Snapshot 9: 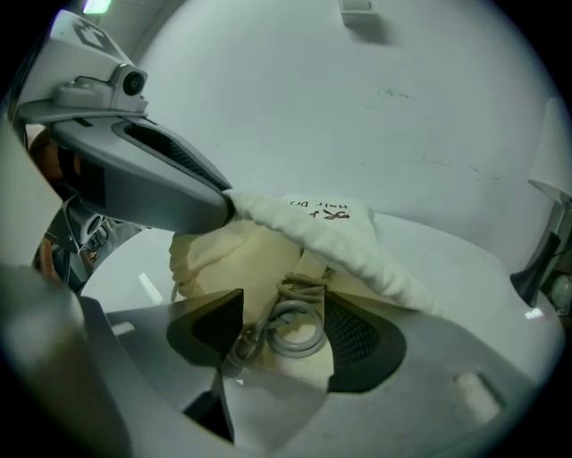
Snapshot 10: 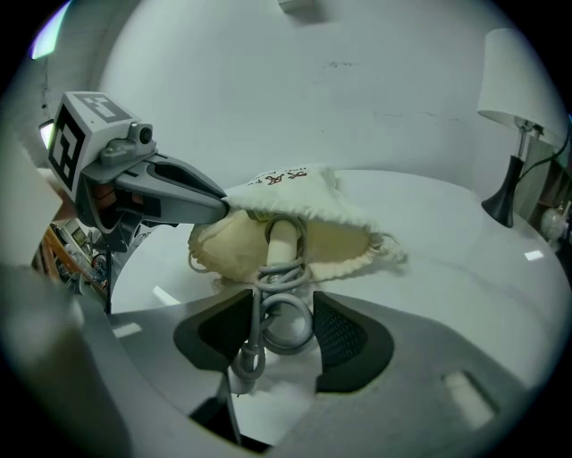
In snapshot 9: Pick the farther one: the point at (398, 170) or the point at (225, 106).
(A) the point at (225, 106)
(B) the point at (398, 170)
(A)
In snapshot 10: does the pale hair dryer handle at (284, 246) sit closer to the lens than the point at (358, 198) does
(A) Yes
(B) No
(A)
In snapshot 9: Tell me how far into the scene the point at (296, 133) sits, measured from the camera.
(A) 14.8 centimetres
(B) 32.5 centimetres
(B)
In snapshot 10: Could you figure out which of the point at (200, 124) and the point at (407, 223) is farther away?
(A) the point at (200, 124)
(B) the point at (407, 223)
(A)
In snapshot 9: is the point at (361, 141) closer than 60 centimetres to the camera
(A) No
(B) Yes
(B)
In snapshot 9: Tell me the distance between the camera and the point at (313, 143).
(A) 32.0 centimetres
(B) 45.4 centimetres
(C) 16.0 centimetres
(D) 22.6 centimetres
(A)
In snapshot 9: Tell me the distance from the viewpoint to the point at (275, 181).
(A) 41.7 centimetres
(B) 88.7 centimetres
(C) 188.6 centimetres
(A)
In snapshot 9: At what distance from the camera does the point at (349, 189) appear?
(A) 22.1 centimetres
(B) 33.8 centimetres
(B)
